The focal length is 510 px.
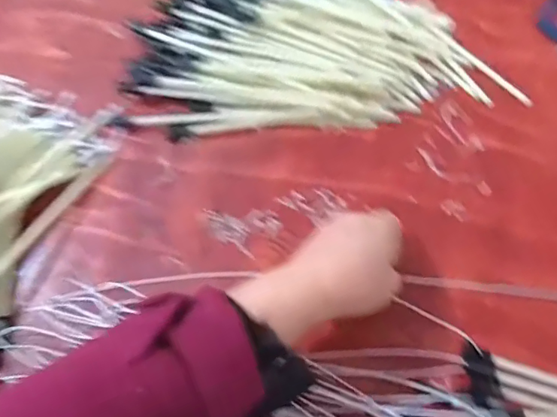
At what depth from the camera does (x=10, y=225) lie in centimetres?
44.3

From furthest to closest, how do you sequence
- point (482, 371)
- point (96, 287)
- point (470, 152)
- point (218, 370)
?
1. point (470, 152)
2. point (96, 287)
3. point (482, 371)
4. point (218, 370)

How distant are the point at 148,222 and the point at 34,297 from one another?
109 mm

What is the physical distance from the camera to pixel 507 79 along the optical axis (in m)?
0.513

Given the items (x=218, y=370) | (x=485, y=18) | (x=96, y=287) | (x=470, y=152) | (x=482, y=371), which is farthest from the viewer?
(x=485, y=18)

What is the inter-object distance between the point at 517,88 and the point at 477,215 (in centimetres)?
15.1

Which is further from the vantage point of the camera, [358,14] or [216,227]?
[358,14]

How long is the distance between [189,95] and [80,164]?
121 millimetres

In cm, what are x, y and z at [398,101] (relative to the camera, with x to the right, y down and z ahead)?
(11.9, -10.5, 49.5)

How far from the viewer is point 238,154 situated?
482 millimetres

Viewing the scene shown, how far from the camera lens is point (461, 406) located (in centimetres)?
36.5

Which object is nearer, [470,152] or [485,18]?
[470,152]

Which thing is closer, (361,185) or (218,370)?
(218,370)

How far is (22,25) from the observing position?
547 mm

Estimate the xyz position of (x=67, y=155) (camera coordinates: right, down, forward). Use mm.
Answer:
(-193, -49, 477)

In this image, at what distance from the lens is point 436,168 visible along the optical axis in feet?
1.530

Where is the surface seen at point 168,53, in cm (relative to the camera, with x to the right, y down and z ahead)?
(-10.8, -15.2, 50.9)

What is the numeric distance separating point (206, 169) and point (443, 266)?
23.2cm

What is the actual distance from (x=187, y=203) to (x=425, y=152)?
0.748 ft

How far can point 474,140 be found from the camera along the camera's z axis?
479mm

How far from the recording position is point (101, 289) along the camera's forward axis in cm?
42.4

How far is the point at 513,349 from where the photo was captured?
1.286 ft

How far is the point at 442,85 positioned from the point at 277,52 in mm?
168
